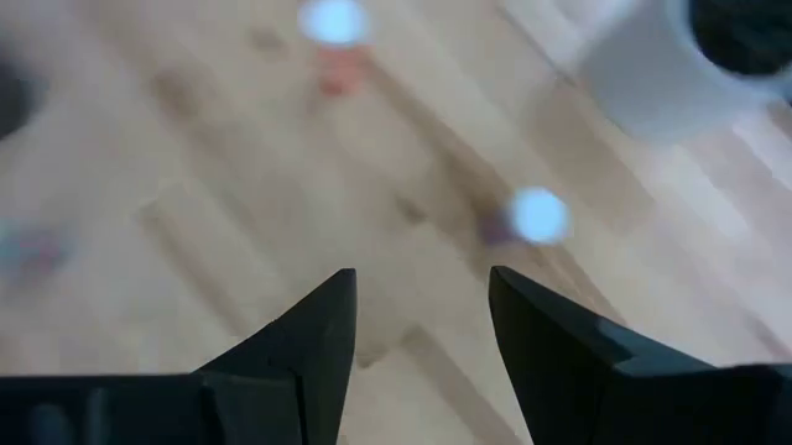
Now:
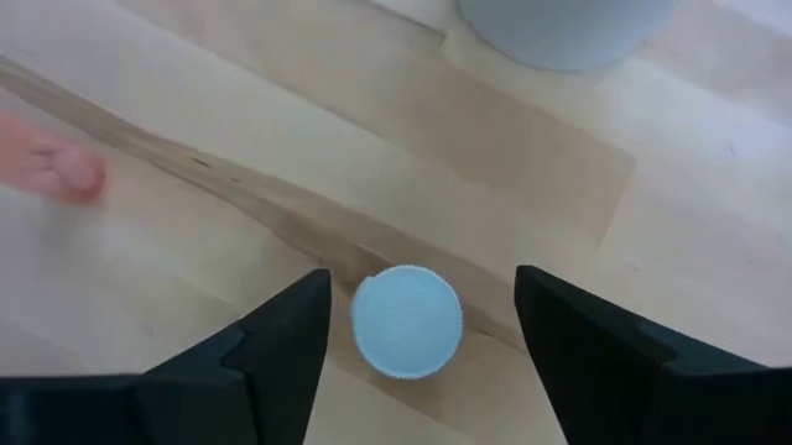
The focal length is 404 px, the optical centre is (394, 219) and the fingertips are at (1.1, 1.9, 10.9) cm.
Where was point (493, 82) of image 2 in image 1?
[594, 130]
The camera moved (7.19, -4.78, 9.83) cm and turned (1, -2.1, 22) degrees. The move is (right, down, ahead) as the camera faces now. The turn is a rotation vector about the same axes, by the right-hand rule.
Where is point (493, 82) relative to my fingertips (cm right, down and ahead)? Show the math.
Same point in image 1: (594, 130)
Lens distortion: small
With the camera's turn undone = (594, 130) rotated by (-1, 2.1, -22) degrees = (564, 64)
Shift in x = 564 - 493 = 71 px
Pixels from centre = 564 - 394 = 170 px
Depth = (focal length · move right - pixels from centre · move ahead) / shift = (404 · 7.19 - 170 · 9.83) / 71 = (2904.76 - 1671.1) / 71 = 1233.66 / 71 = 17.4 cm
Right of the camera = (x - centre x) · depth / focal length = (493 - 394) · 17.4 / 404 = 4.3 cm
Down from the camera = (y - centre y) · depth / focal length = (82 - 219) · 17.4 / 404 = -5.9 cm
Offset = (right, down, depth) - fingertips = (4.3, -5.9, 17.4) - (1.1, 1.9, 10.9) = (3.2, -7.8, 6.5) cm
Between the fingers? no
